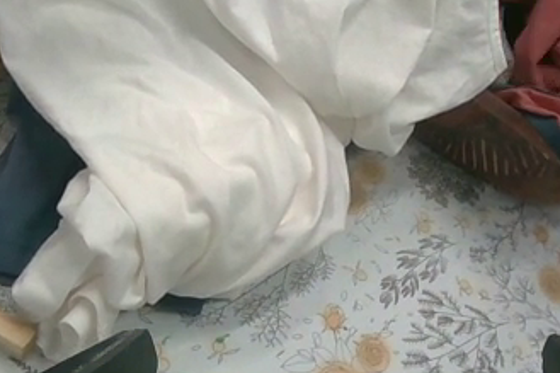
Query: What direction, left or right, puts the gripper in line with the dark cloth at x=9, y=220? Reply in plain English.
Result: Easy: left.
Query: Tell me the distance between the camera and the dark cloth at x=9, y=220. Reply in plain English.
Result: It's about 15.1 inches away.
